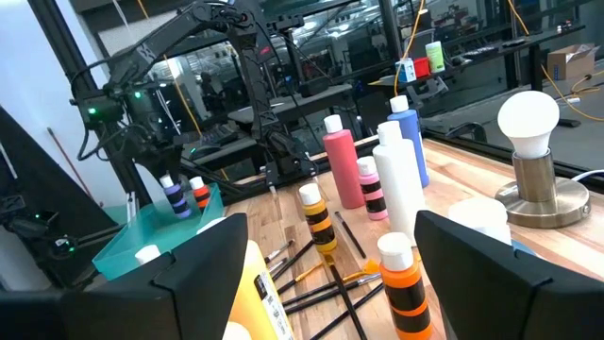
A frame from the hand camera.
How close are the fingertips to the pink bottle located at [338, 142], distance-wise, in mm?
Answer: 410 millimeters
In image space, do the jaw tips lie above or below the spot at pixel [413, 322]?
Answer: above
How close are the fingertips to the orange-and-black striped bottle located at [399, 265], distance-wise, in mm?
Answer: 163 millimeters
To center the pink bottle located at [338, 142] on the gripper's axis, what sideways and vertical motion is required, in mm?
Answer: 37 millimeters right, 79 millimeters down
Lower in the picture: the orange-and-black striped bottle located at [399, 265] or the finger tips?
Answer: the orange-and-black striped bottle located at [399, 265]
